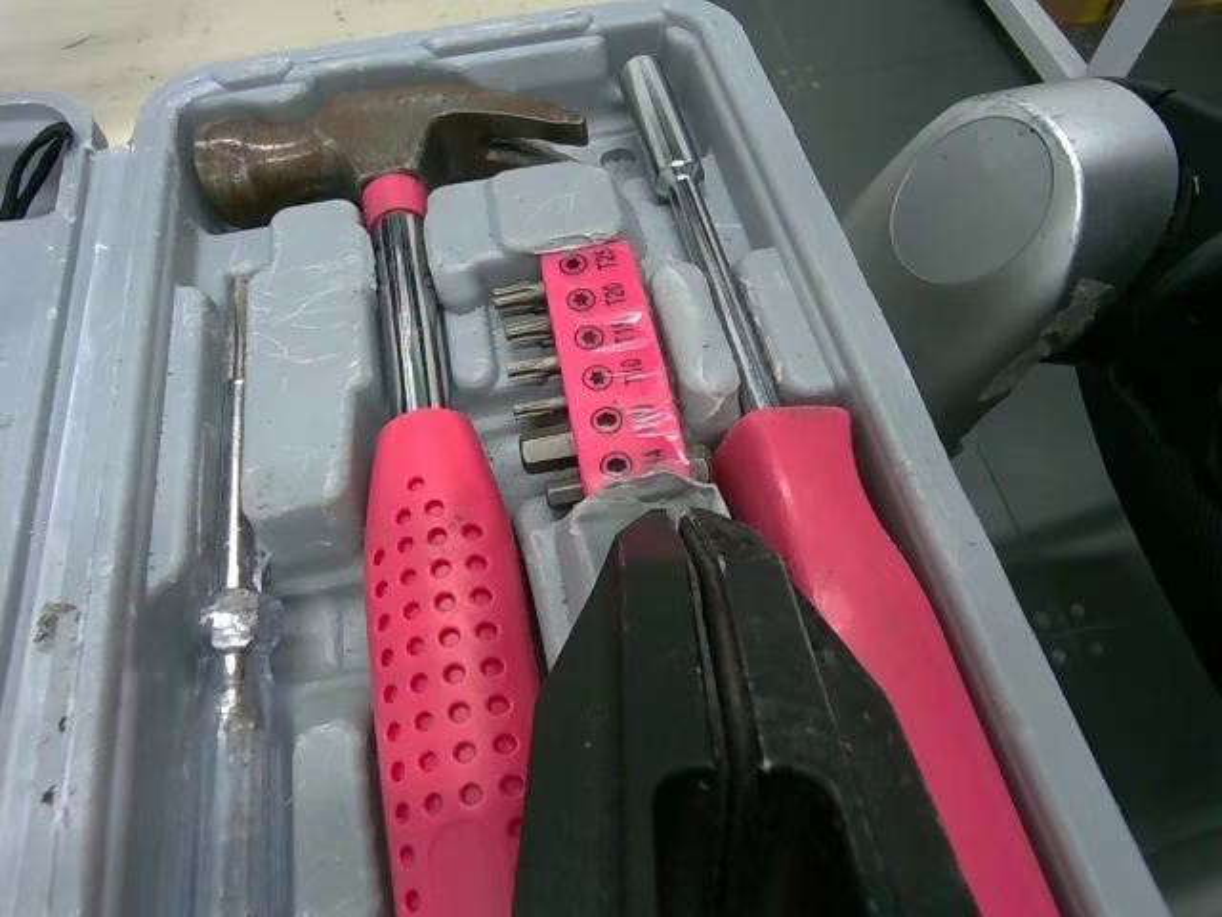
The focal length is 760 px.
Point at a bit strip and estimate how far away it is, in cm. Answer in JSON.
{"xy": [606, 362], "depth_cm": 11.6}
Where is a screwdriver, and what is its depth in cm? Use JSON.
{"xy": [839, 554], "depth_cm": 9.8}
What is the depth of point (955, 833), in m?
0.082
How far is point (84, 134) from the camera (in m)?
0.142
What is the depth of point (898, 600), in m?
0.095
